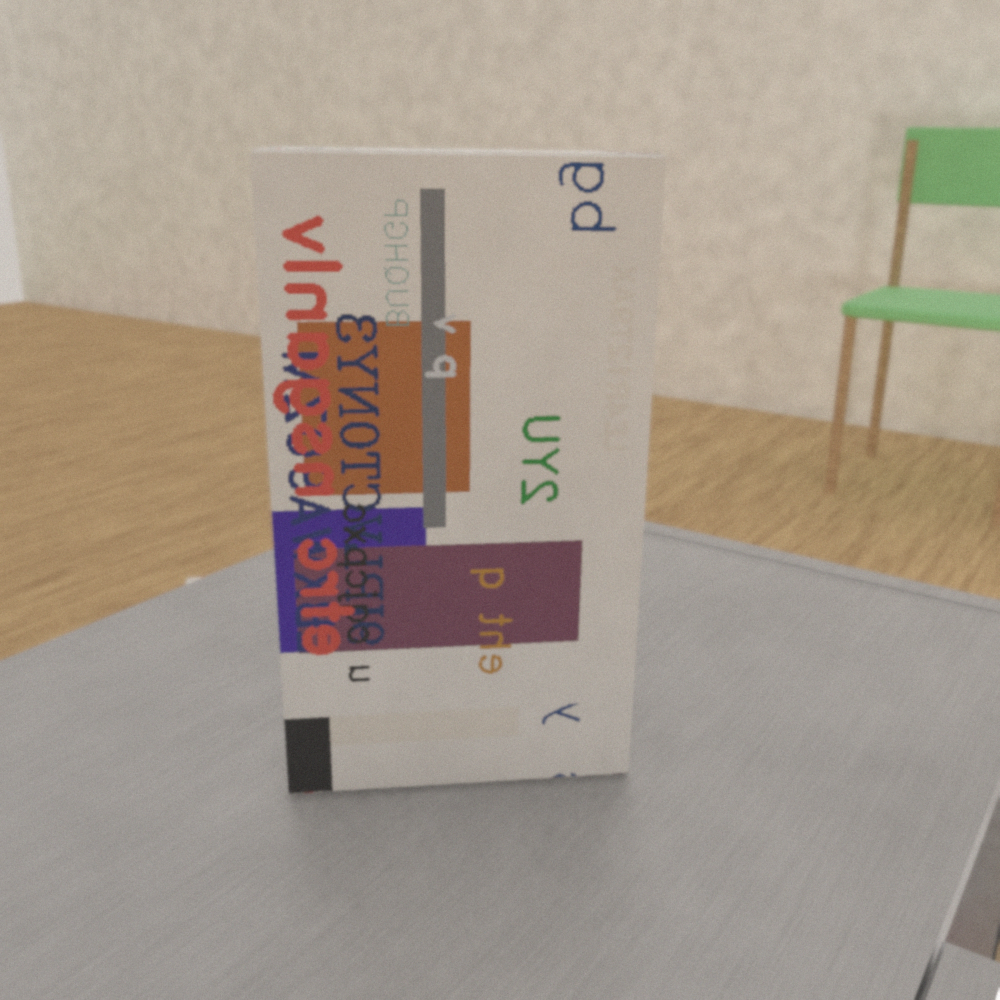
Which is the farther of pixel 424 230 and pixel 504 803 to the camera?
pixel 504 803

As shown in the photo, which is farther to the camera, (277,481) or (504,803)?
(504,803)

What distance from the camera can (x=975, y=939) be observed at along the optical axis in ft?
1.423

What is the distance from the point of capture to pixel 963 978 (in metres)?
0.221

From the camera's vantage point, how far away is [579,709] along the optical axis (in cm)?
28.1

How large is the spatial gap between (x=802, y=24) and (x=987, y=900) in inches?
119.70

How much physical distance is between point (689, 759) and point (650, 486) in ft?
7.623

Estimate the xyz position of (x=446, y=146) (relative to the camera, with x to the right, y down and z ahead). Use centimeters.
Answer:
(-19.0, -125.6, 372.9)

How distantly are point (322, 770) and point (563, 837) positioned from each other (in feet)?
0.215

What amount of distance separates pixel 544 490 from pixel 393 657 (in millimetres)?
58

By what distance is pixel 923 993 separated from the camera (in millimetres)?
218

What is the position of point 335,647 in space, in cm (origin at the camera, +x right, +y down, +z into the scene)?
(-4.2, 3.7, 26.6)

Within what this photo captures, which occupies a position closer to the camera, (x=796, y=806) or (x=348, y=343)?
(x=348, y=343)

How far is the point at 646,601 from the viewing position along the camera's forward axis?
1.311 ft

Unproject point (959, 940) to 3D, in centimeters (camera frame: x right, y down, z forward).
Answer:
(19.2, 18.4, 43.8)

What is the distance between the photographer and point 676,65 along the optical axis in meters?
3.206

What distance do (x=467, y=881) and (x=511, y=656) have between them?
0.057 meters

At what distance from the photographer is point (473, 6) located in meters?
3.526

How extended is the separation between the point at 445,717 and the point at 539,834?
0.038 meters

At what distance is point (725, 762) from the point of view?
29.6cm

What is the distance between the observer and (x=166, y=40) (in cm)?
432.8
